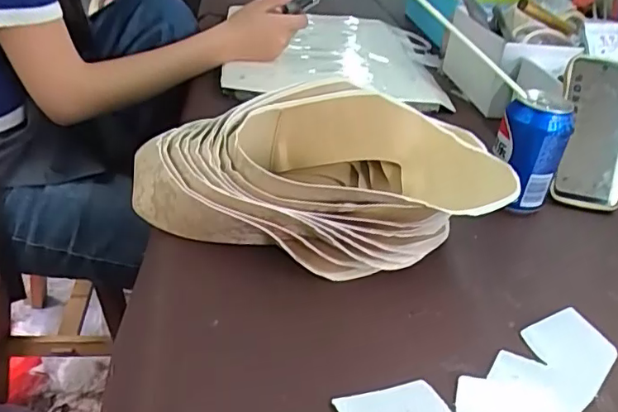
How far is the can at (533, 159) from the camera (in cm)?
55.2
